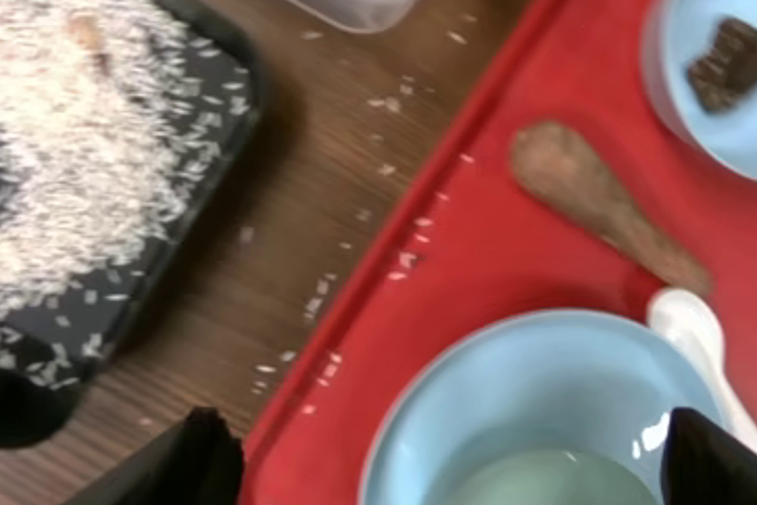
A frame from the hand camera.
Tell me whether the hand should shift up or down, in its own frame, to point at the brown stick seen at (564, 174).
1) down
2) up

1

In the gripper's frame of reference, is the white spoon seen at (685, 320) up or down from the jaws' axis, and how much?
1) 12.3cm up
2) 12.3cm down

2

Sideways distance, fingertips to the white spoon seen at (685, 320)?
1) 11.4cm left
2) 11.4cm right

2

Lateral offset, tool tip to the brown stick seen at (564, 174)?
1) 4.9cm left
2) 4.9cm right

2

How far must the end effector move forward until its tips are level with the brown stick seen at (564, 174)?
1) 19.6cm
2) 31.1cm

1

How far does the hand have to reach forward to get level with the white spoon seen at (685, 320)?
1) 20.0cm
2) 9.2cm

1

